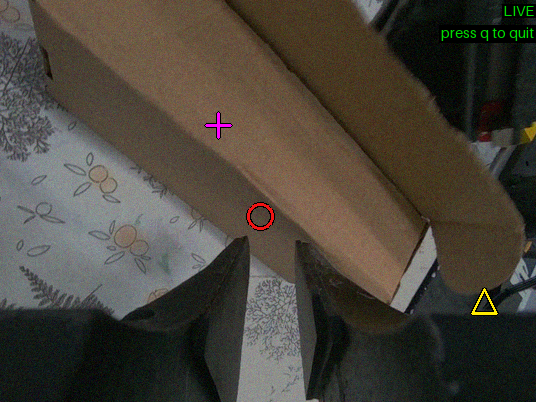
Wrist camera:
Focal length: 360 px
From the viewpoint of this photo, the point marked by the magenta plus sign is 13.3 centimeters away.
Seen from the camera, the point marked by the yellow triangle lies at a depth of 33.9 centimeters.
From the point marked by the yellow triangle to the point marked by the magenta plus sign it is 33.1 centimeters.
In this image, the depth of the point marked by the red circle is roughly 16.1 centimeters.
